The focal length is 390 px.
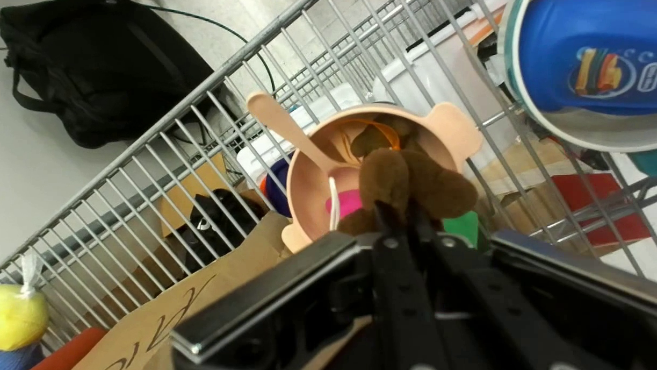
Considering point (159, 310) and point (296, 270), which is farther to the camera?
point (159, 310)

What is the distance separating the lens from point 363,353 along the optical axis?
8.3 centimetres

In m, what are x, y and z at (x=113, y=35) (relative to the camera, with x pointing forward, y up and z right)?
(0.812, 0.306, -0.440)

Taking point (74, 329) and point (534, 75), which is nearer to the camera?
point (534, 75)

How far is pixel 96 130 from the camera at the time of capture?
0.758 metres

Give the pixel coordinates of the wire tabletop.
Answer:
(224,76)

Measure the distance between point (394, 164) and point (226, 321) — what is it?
0.331 ft

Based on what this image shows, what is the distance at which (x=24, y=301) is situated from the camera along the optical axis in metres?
0.414

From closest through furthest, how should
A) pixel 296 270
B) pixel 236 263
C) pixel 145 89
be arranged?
pixel 296 270, pixel 236 263, pixel 145 89

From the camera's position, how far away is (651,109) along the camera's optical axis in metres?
0.209

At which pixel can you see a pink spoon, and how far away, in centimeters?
(289, 129), 24.1 centimeters

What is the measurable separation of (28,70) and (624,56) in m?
0.903

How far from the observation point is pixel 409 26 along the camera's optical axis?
866mm

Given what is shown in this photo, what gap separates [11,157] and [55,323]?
0.390m

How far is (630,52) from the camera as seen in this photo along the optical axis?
19.0 centimetres

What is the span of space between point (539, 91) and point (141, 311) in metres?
0.392

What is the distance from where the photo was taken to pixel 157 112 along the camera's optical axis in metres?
0.837

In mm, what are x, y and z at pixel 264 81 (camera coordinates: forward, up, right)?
(1048, 274, -171)

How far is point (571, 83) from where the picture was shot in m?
0.212
